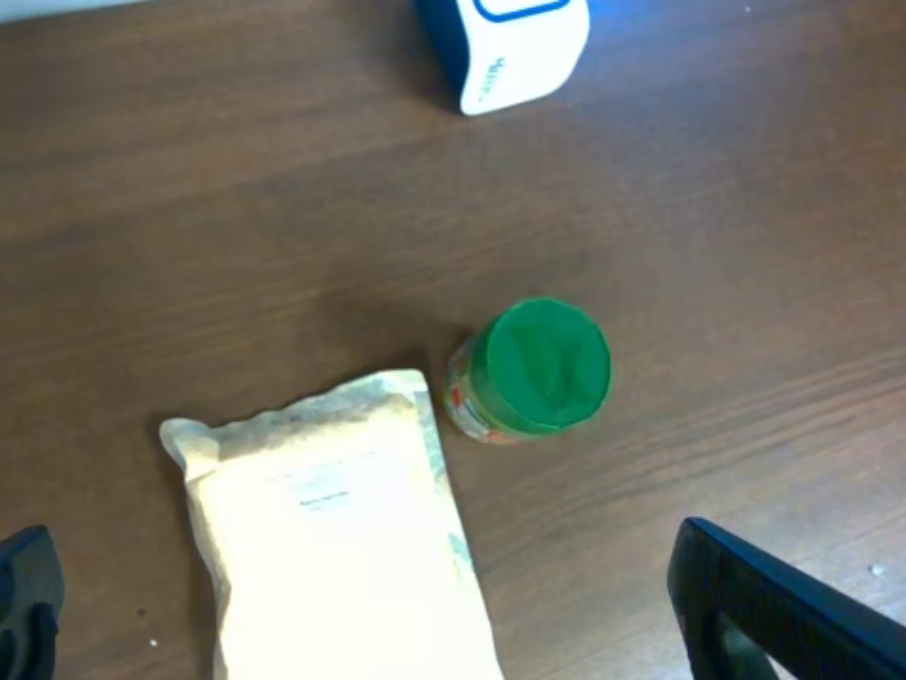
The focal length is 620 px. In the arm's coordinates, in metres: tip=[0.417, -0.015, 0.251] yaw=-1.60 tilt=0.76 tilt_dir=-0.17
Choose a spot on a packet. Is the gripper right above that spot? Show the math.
Packet: pixel (327, 530)
Where the gripper would land: (306, 534)
Offset right in the image ≈ 0.011 m
Offset up in the image ≈ 0.002 m
Image right, in the arm's axes = (cos(yaw), sin(yaw)) = (cos(-1.60), sin(-1.60)) = (-0.029, -1.000)
Image up, in the arm's axes = (-sin(yaw), cos(yaw)) = (1.000, -0.029)
Move = offset right * image right + offset up * image up = 0.011 * (-0.029, -1.000) + 0.002 * (1.000, -0.029) = (0.002, -0.011) m
Goal = tip + move = (0.417, -0.015) + (0.002, -0.011) = (0.419, -0.026) m
Distance to move = sqrt(0.002^2 + (-0.011)^2) = 0.011 m
Lined up (within 0.02 m)? 0.011 < 0.02, so yes
